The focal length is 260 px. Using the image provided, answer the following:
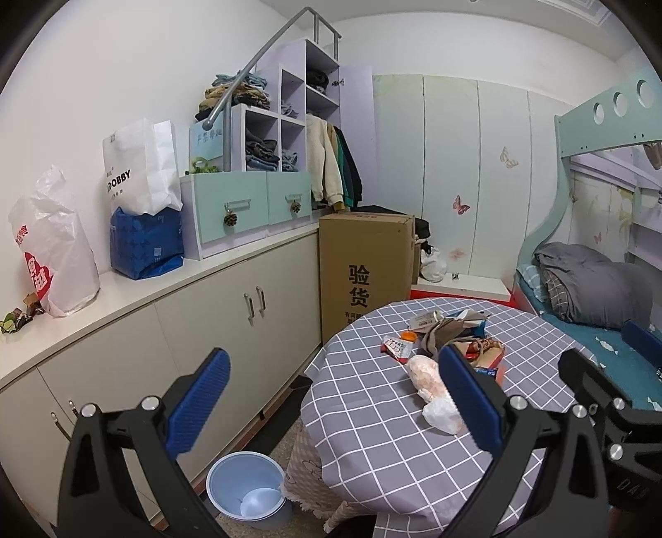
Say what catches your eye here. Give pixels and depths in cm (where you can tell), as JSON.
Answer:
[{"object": "round table", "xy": [372, 447], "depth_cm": 24.7}, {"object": "tall cardboard box", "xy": [364, 265], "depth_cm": 121.6}, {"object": "light blue bin", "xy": [246, 488]}, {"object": "cabinets", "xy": [207, 323], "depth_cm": 71.0}]

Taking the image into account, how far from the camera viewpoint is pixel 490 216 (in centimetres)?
147.8

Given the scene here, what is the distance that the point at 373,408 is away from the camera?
309mm

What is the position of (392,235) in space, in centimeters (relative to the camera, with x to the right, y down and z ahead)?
(26.9, -18.7, 111.3)

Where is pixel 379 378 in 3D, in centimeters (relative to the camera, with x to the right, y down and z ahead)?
(7.3, 15.6, 36.7)

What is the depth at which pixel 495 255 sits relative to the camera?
60.84 inches

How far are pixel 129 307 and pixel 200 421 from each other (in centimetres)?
57.9

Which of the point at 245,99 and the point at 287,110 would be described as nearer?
the point at 245,99

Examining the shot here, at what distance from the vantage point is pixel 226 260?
2.548 ft

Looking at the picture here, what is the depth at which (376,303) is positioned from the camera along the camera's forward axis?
4.130 feet

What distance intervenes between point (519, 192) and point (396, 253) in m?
1.117

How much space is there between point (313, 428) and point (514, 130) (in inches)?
77.65

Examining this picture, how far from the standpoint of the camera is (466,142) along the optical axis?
1.381 meters

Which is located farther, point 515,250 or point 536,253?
point 515,250

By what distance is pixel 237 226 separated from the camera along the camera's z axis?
35.90 inches

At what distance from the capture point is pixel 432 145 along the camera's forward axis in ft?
4.871

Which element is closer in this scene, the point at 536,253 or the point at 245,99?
the point at 245,99

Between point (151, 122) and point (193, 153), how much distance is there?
437 millimetres
